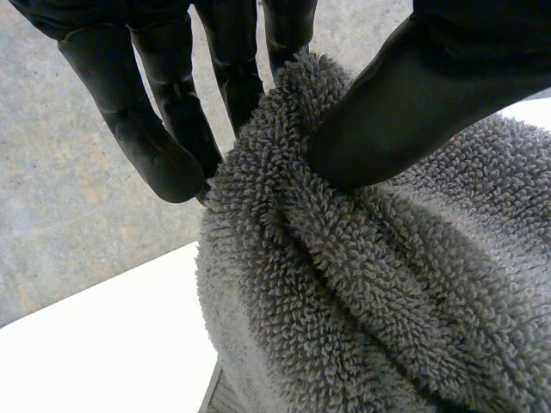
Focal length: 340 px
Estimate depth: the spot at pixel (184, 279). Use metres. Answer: Around 0.485 metres.
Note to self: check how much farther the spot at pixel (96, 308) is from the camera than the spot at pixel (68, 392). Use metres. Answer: 0.165 metres more distance.
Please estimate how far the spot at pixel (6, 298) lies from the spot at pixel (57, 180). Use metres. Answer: Roughly 0.213 metres in a straight line.
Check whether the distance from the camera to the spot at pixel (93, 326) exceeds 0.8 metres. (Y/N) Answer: N.
